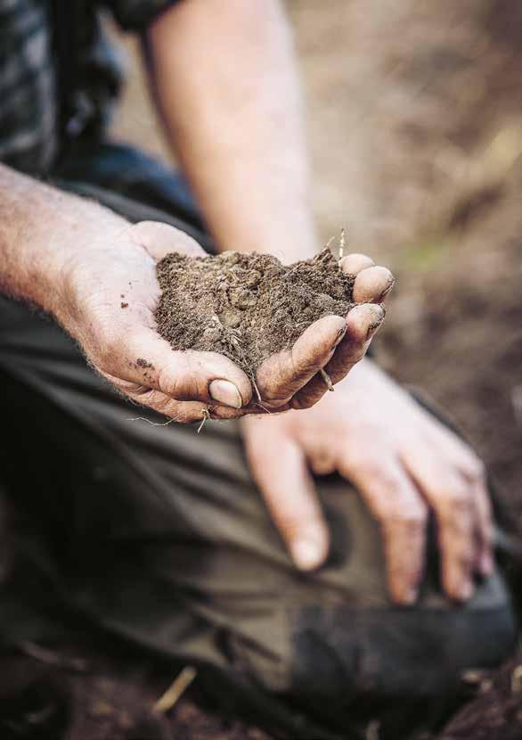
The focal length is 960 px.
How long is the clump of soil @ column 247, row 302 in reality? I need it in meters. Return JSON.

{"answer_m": 0.093}

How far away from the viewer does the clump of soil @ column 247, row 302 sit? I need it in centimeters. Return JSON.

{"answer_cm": 46.3}

